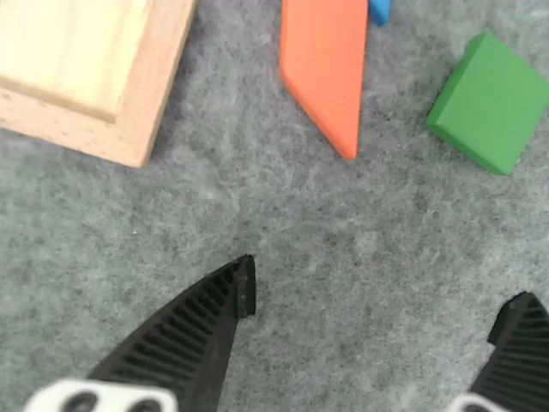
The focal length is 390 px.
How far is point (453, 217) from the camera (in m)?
0.146
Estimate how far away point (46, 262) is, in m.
0.114
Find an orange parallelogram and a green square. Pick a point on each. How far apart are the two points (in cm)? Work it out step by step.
Orange parallelogram: at (326, 69), depth: about 11.7 cm
Green square: at (490, 103), depth: about 13.2 cm
Offset in the image plane: about 5.7 cm
Depth offset = 13.2 - 11.7 = 1.5 cm
Distance = sqrt(offset in the image plane^2 + depth offset^2) = sqrt(5.7^2 + 1.5^2) = 5.9 cm
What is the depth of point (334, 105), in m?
0.119
